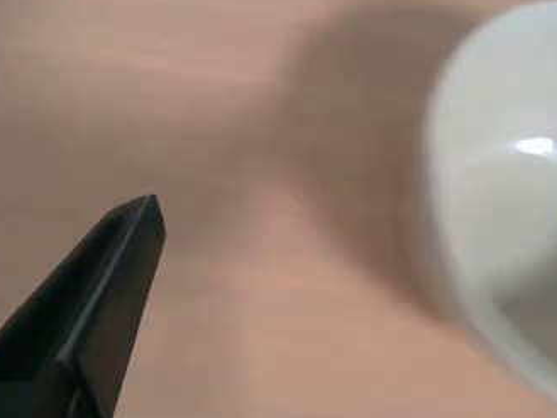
the spot at 290,12 or the spot at 127,154 farther away: spot at 290,12
direct distance the spot at 16,105–the deep white bowl @ 552,214 (centimetres): 21
depth at the spot at 16,105 (centimetres): 21
depth to the deep white bowl @ 552,214 (centimetres): 22
distance from camera to the spot at 261,291 (centimetres): 20
